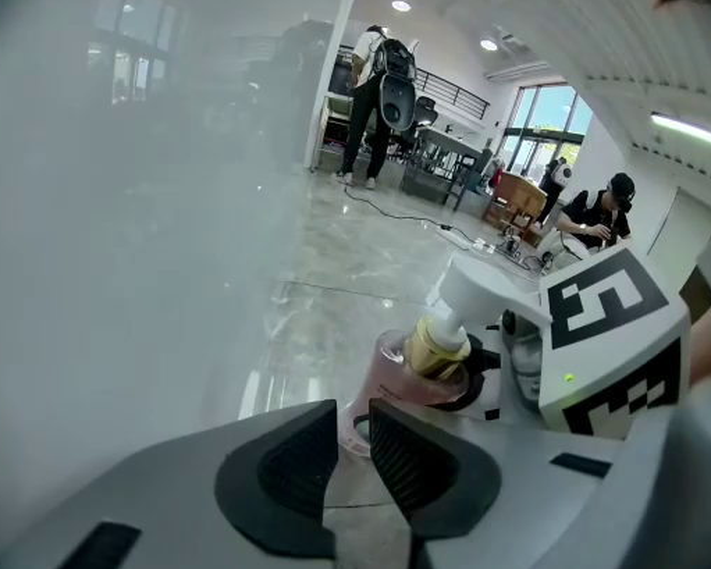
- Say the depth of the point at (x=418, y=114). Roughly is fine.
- Roughly 2632 mm.
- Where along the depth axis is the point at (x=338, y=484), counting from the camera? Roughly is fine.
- Looks like 187 mm.
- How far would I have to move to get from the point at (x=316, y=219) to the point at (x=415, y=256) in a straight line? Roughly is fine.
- The distance is about 436 mm.
